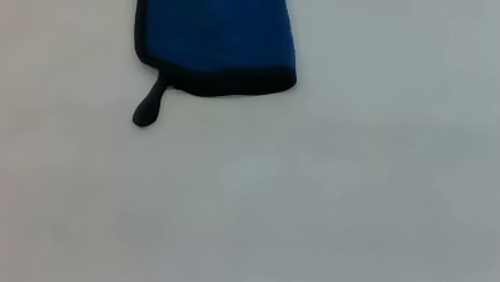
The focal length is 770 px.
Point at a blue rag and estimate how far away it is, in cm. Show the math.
Location: (212, 23)
Edges: (135, 46), (291, 37)
Span in pixels = √((291 − 135)² + (46 − 37)²) = 156 px
True span ≈ 11.3 cm
Depth = focal length × true span / span in pixels = 770 × 11.3 / 156 = 55.8 cm
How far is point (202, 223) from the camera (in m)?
0.50
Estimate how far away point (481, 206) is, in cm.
51.6
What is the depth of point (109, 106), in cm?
53.6
